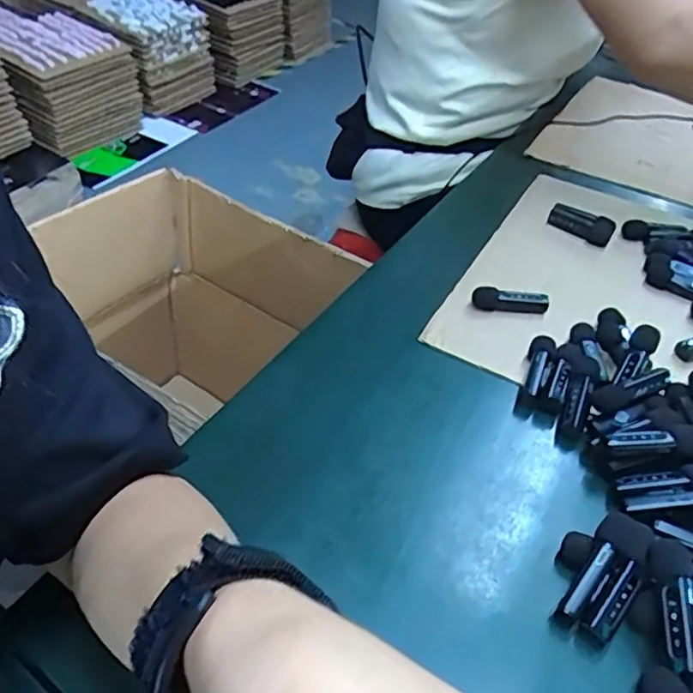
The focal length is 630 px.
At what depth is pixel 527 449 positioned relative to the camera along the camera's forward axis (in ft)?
1.439

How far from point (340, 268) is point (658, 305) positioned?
1.145 ft

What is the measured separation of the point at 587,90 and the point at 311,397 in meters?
0.862

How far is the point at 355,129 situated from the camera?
3.299ft

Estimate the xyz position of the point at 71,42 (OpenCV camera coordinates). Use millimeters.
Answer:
(-944, -1044, 2156)

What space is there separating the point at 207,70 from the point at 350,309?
2492 mm

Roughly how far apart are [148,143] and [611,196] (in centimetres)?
196.2

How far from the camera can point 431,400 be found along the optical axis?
0.477m

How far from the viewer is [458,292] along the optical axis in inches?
21.96

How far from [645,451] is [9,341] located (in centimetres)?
37.7

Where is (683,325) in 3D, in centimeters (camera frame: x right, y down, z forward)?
(30.0, -1.9, 55.9)

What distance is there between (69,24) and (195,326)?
1.730 meters

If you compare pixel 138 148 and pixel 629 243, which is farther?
pixel 138 148

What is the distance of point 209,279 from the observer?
920mm

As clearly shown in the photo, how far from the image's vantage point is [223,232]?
0.830 m

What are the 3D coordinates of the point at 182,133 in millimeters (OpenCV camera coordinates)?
(-632, -820, 2416)

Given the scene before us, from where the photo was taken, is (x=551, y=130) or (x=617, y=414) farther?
(x=551, y=130)

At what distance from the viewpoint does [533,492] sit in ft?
1.357

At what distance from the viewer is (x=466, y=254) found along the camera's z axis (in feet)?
2.086

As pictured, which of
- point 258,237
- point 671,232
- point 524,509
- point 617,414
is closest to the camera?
point 524,509

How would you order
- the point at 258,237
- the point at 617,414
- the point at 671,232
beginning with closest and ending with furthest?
the point at 617,414 → the point at 671,232 → the point at 258,237

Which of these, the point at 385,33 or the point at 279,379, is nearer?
the point at 279,379

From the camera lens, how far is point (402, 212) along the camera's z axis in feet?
3.167
